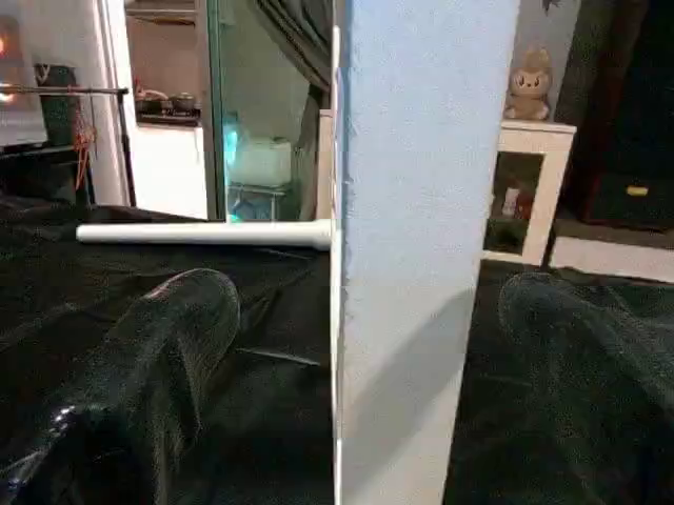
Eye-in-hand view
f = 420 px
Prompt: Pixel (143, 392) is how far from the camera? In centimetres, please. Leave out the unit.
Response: 6.3

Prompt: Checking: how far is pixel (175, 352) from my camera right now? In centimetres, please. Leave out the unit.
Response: 7.4

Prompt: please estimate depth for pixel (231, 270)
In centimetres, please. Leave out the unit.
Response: 50.5

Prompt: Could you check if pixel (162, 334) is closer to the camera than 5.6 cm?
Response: nope

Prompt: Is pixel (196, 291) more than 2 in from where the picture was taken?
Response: yep

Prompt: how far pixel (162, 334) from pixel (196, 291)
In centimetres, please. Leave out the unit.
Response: 1.5

